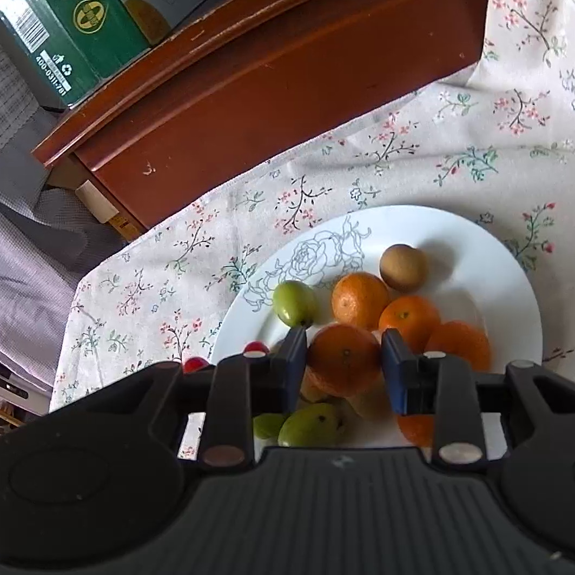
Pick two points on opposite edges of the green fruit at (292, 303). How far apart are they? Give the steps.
Real span ≈ 2.8 cm
Opposite edges: (272, 303), (317, 303)
Apparent span = 317 - 272 = 45 px
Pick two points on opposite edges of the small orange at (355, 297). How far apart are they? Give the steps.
Real span ≈ 3.1 cm
Opposite edges: (332, 291), (385, 306)
Apparent span = √((385 - 332)² + (306 - 291)²) = 55 px
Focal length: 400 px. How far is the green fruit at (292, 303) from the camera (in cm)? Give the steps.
Depth = focal length · real span / apparent span = 400 · 2.8 / 45 = 24.9 cm
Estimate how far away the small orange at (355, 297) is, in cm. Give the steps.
Depth = focal length · real span / apparent span = 400 · 3.1 / 55 = 22.5 cm
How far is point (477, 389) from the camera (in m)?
0.09
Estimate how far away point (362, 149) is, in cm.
35.1
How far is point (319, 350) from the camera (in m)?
0.14
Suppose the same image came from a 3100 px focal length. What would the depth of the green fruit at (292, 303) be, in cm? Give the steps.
Depth = focal length · real span / apparent span = 3100 · 2.8 / 45 = 192.9 cm
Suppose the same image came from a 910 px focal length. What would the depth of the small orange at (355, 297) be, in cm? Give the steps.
Depth = focal length · real span / apparent span = 910 · 3.1 / 55 = 51.3 cm
